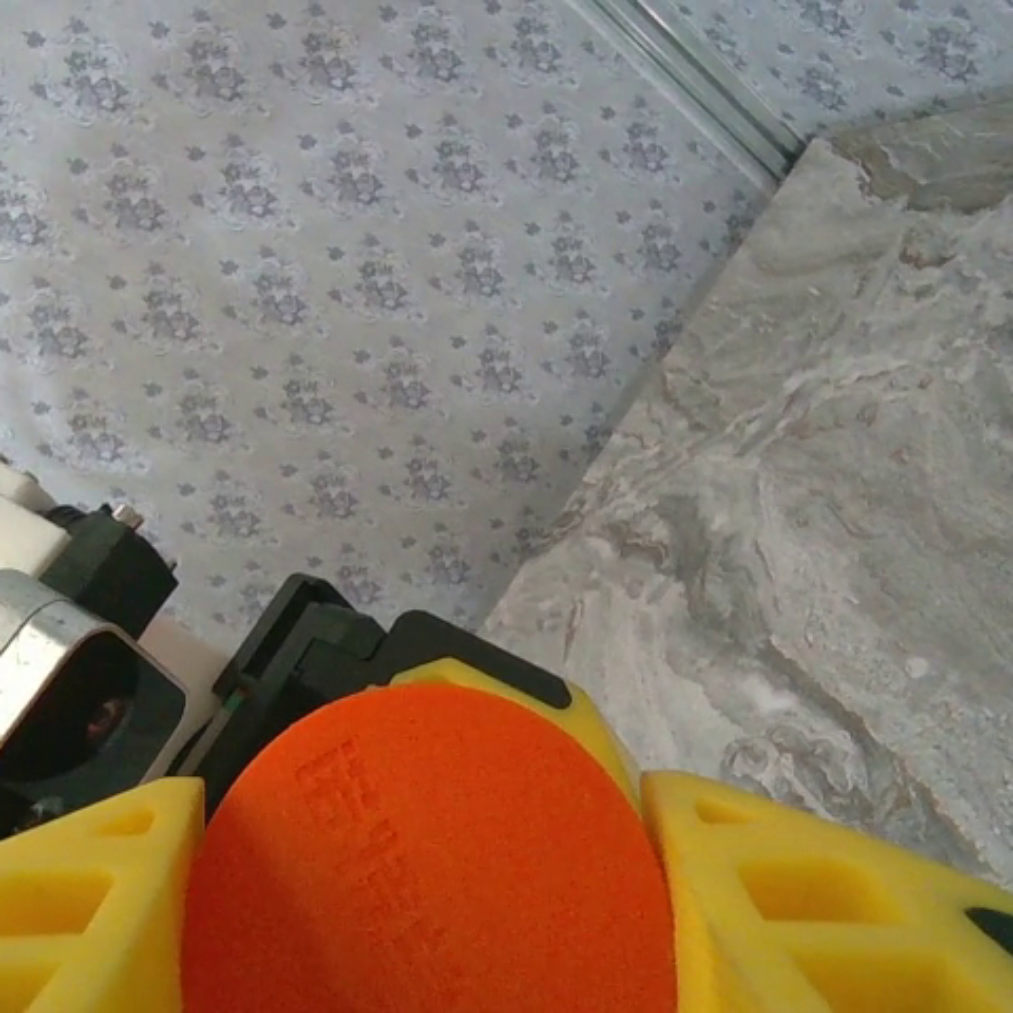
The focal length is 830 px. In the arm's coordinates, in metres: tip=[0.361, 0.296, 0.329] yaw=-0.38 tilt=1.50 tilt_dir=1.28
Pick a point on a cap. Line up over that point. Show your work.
Cap: at (429, 866)
Where the gripper would land: (421, 819)
Error right in the image ≈ 0.005 m
Error up in the image ≈ -0.010 m
Image right, in the arm's axes = (cos(yaw), sin(yaw)) = (cos(-0.38), sin(-0.38)) = (0.929, -0.371)
Image up, in the arm's axes = (-sin(yaw), cos(yaw)) = (0.371, 0.929)
Move = error right × image right + error up × image up = 0.005 × (0.929, -0.371) + (-0.010) × (0.371, 0.929) = (0.001, -0.011) m
Goal = tip + move = (0.361, 0.296) + (0.001, -0.011) = (0.362, 0.285) m
Distance to move = √(0.001² + (-0.011)²) = 0.011 m
Already lined up (within 0.02 m)? 0.011 < 0.02, so yes
